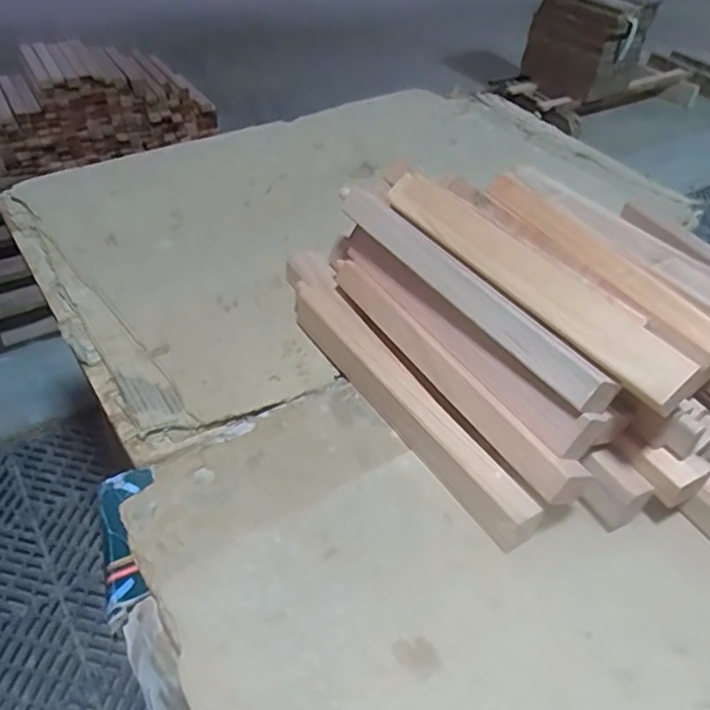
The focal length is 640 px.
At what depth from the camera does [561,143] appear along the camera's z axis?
1135 millimetres

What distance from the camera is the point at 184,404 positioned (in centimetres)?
61.9

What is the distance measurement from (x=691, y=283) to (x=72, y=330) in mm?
630

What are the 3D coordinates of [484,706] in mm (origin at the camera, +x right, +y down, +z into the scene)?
(87, 234, 427)

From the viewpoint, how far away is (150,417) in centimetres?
60.1

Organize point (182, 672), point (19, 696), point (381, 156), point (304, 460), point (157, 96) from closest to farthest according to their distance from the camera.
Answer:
point (182, 672) < point (304, 460) < point (381, 156) < point (19, 696) < point (157, 96)

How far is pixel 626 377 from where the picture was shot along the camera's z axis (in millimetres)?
478

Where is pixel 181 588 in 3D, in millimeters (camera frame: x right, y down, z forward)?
(-129, 173, 476)

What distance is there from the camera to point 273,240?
2.729 ft

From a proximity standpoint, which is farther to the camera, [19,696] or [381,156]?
[19,696]

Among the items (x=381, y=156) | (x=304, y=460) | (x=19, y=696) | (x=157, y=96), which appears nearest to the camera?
(x=304, y=460)

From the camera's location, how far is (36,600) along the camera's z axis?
123.7 centimetres

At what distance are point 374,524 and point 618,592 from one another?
0.640ft

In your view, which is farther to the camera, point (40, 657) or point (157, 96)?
point (157, 96)

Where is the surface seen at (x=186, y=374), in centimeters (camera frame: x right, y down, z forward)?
(-16.9, 2.0, 64.4)

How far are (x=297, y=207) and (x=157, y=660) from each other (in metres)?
0.620

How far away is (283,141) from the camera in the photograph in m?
1.012

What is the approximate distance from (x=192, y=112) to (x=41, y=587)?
169.1 cm

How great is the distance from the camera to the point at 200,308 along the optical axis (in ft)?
2.312

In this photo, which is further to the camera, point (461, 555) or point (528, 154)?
point (528, 154)

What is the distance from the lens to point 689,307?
567 millimetres

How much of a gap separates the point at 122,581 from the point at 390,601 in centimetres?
20.8

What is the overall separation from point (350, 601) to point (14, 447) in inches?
49.38
